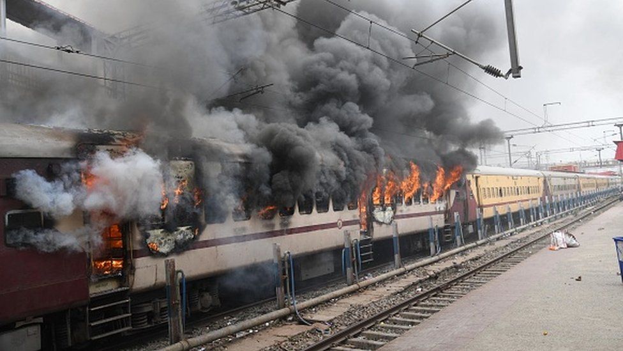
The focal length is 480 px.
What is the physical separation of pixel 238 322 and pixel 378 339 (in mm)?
2804

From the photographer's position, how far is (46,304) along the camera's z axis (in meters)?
6.26

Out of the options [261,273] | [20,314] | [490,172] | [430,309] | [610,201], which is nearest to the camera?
[20,314]

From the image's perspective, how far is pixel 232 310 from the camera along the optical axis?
9820mm

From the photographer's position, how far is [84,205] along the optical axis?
6.77 meters

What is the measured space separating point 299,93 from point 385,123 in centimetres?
403

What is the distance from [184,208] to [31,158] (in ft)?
8.28

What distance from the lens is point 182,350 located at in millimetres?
6828

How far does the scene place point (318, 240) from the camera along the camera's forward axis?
460 inches

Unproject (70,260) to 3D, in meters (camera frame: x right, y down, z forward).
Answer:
(-3.27, 1.15, 6.57)

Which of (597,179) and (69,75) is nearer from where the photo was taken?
(69,75)

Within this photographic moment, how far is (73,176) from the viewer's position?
266 inches

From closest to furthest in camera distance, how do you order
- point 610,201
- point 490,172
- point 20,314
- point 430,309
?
point 20,314 → point 430,309 → point 490,172 → point 610,201

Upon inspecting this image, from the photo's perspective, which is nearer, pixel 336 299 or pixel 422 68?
pixel 336 299

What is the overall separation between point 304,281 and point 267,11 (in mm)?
10294

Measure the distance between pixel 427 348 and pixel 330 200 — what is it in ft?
19.7

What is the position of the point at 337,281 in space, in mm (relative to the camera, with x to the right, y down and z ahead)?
(682, 2797, 12758)

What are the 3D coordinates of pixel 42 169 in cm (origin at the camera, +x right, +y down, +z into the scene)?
(-361, -8, 648)

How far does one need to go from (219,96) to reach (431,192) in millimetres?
8293

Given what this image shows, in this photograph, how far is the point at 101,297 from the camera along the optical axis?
698 cm

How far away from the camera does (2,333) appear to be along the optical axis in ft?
19.3

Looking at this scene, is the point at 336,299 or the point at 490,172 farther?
the point at 490,172

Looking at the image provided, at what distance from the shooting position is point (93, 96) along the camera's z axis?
615 inches
